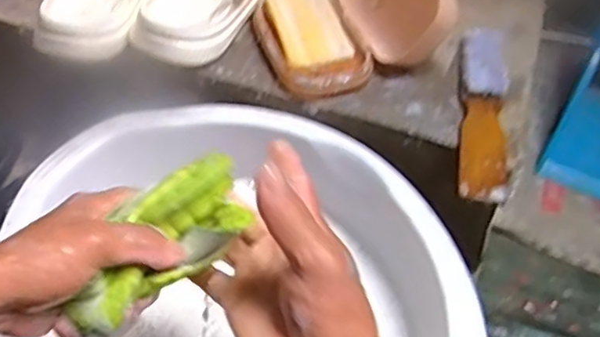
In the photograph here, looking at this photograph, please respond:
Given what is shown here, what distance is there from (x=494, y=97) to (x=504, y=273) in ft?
1.100

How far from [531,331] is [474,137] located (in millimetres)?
371

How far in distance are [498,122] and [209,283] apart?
344mm

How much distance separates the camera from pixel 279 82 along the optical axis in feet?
2.063

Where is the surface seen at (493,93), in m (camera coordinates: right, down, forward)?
(0.174, -0.073, 0.636)

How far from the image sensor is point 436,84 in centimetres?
65.8

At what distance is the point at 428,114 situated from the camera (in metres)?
0.630

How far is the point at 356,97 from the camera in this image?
0.635 metres

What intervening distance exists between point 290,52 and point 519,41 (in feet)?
0.783

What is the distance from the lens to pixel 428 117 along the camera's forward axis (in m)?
0.629

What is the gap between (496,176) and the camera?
0.586 meters

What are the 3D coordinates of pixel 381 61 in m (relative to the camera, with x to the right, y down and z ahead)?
(0.076, -0.109, 0.647)

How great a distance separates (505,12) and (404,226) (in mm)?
281

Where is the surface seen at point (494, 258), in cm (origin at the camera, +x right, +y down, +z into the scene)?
(24.0, 11.1, 90.5)

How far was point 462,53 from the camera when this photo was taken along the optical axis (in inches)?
26.19

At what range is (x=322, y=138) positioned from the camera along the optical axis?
622 millimetres

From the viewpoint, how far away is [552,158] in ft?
3.156
